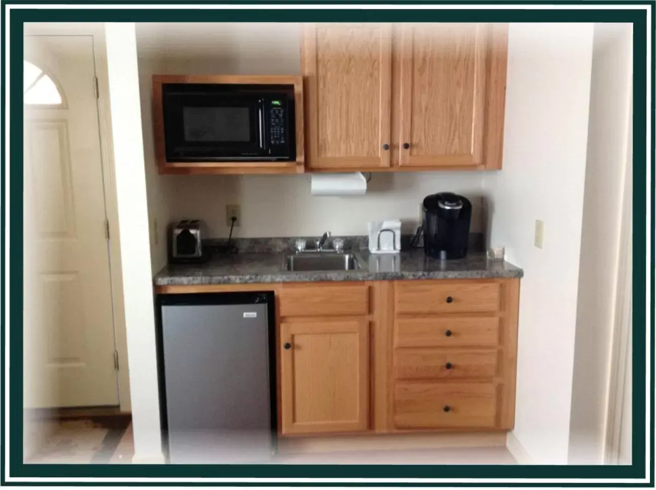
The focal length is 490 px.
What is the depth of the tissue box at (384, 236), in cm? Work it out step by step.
Edges: (367, 236), (401, 236)
True size ≈ 16.4 cm
Size in pixels = 401 - 367 = 34 px
Depth = focal length * true size / size in pixels = 490 * 16.4 / 34 = 236.4 cm
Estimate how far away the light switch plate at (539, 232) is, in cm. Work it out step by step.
Edges: (539, 219), (538, 248)
True size ≈ 10.9 cm
Size in pixels = sqrt((539 - 538)^2 + (248 - 219)^2) = 29 px
Depth = focal length * true size / size in pixels = 490 * 10.9 / 29 = 184.2 cm
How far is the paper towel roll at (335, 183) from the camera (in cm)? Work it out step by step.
Edges: (310, 185), (367, 183)
True size ≈ 26.7 cm
Size in pixels = sqrt((367 - 310)^2 + (185 - 183)^2) = 57 px
Depth = focal length * true size / size in pixels = 490 * 26.7 / 57 = 229.5 cm
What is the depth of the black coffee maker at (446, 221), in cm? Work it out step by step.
Edges: (447, 192), (447, 259)
True size ≈ 30.3 cm
Size in pixels = 259 - 192 = 67 px
Depth = focal length * true size / size in pixels = 490 * 30.3 / 67 = 221.6 cm
